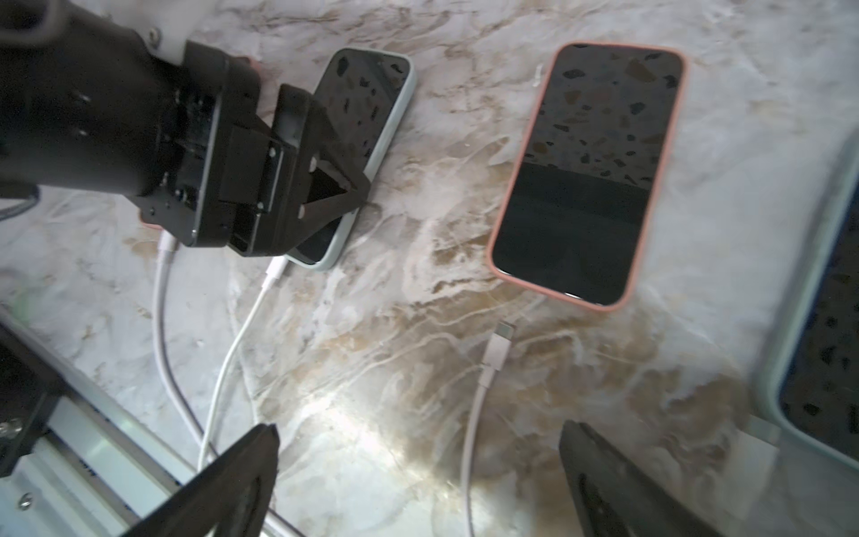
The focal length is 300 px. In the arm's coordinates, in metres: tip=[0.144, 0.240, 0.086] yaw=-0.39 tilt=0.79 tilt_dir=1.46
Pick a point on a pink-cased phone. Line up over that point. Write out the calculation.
Pink-cased phone: at (553, 293)
Where the gripper would land: (461, 406)
Offset right in the picture ≈ 0.052 m
Offset up in the picture ≈ 0.055 m
Picture right, in the arm's axes = (cos(yaw), sin(yaw)) = (cos(-0.39), sin(-0.39)) = (0.925, -0.380)
Picture up, in the arm's axes = (-sin(yaw), cos(yaw)) = (0.380, 0.925)
Move = offset right * picture right + offset up * picture up = 0.052 * (0.925, -0.380) + 0.055 * (0.380, 0.925) = (0.069, 0.031) m
New position = tip + move = (0.144, 0.240) + (0.069, 0.031) = (0.213, 0.271) m
Distance to move = sqrt(0.069^2 + 0.031^2) = 0.076 m
Lined up already (within 0.02 m)? 0.076 >= 0.02, so no
